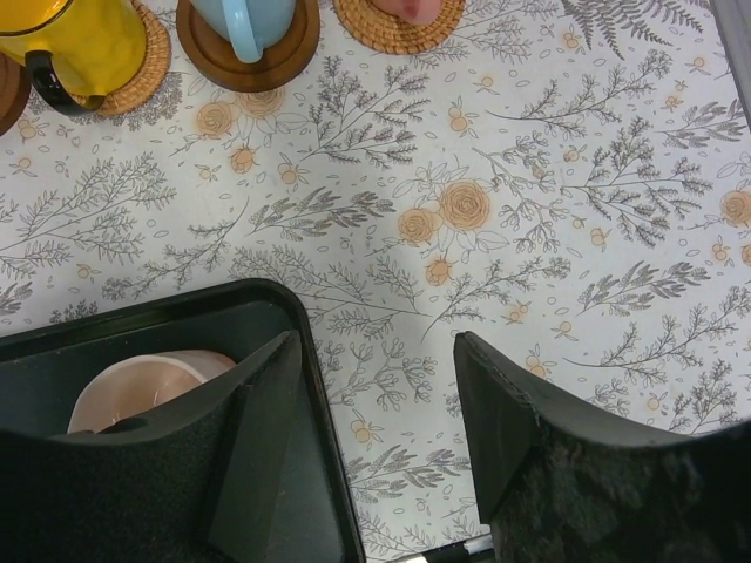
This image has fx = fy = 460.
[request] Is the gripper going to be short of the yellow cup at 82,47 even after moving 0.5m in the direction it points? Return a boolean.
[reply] false
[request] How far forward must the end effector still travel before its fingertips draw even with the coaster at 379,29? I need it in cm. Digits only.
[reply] 30.2
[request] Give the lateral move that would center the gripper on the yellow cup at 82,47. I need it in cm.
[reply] 18.7 to the left
